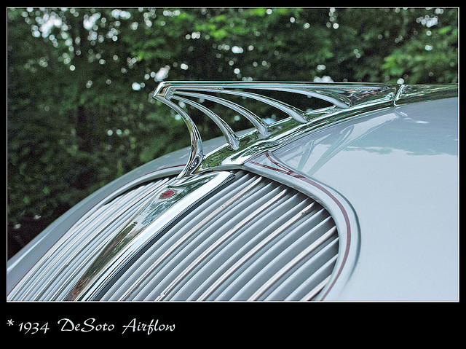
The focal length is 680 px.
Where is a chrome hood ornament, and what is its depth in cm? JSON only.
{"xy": [285, 127], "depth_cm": 105.4}
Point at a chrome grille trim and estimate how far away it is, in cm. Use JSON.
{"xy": [204, 249], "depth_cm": 89.9}
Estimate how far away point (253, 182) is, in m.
0.967
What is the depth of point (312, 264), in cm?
81.1
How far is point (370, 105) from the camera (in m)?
1.099
